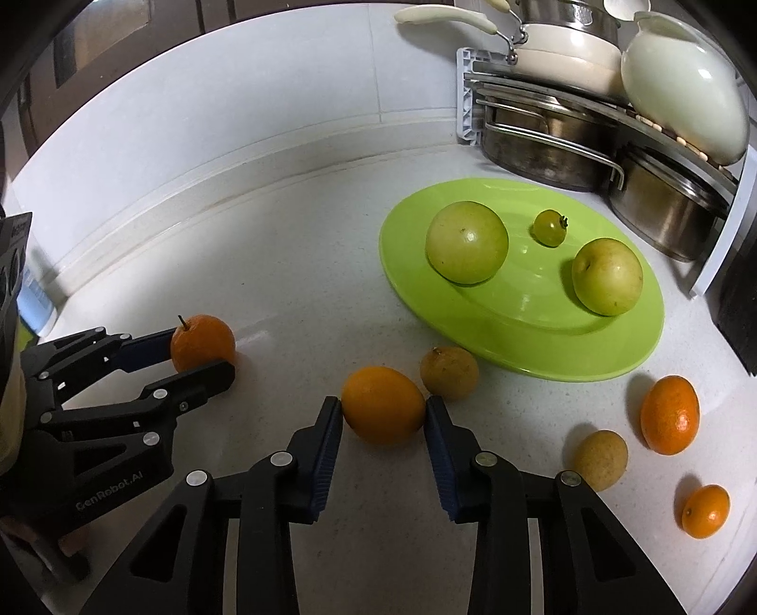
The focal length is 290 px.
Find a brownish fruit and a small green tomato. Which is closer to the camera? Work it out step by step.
Brownish fruit: at (450, 372), depth ≈ 12.1 cm
Small green tomato: at (550, 228), depth ≈ 18.6 cm
Comparison: 12.1 < 18.6
Closer to the camera: brownish fruit
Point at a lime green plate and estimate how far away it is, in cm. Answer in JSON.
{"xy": [515, 350], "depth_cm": 13.1}
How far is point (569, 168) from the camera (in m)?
0.258
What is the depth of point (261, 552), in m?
0.043
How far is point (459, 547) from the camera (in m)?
0.091
